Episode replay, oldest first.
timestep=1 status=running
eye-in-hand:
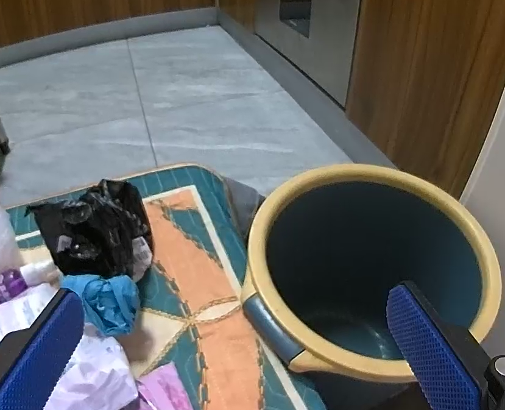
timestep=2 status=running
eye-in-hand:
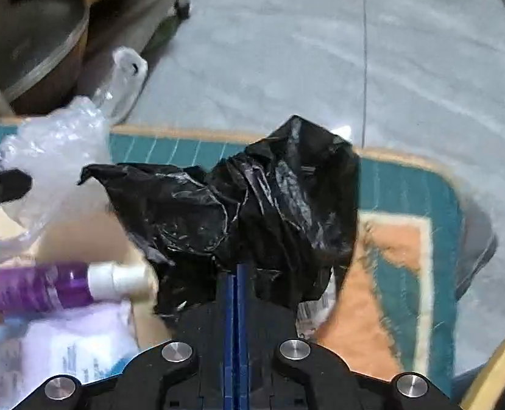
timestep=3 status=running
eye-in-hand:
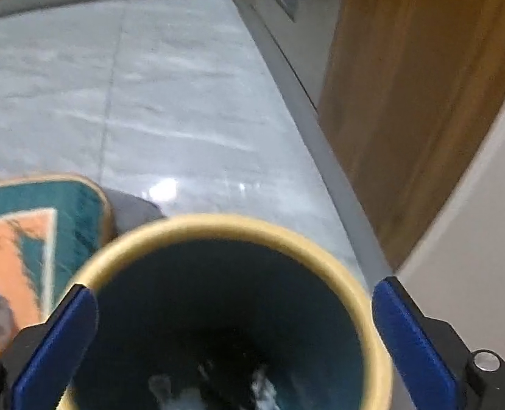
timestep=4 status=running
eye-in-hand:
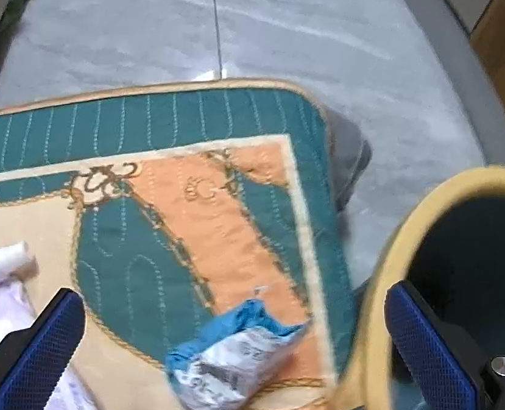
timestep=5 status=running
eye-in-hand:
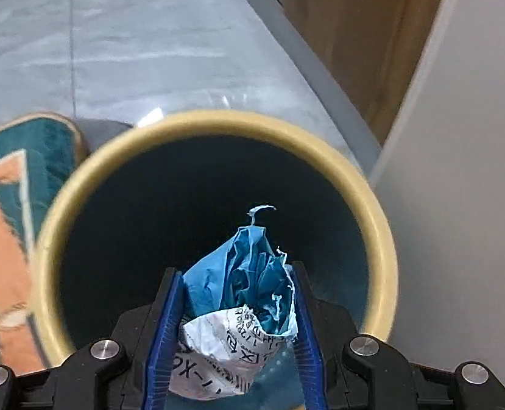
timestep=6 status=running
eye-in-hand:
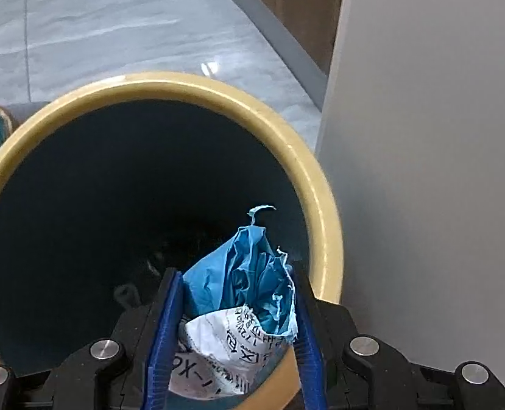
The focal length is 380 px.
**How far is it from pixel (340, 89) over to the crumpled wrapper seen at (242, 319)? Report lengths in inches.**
around 6.5 inches

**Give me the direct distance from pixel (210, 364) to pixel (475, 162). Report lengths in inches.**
around 4.9 inches

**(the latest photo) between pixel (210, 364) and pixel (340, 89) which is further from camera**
pixel (340, 89)

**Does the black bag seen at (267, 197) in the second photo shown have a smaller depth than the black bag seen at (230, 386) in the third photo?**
yes

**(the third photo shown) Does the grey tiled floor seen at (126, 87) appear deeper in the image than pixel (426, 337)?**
yes

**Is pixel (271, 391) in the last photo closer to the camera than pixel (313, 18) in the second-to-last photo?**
yes

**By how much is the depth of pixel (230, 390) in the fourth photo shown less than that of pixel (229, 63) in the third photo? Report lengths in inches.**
34.0 inches

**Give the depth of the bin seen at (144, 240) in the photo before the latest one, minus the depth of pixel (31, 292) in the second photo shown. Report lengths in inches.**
6.3 inches

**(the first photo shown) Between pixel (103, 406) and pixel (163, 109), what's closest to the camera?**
pixel (103, 406)

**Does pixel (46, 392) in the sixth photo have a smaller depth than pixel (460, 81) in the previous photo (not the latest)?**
yes

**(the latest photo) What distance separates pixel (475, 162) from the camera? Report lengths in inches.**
around 5.2 inches

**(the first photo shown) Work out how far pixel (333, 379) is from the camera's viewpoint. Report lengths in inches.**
around 11.4 inches

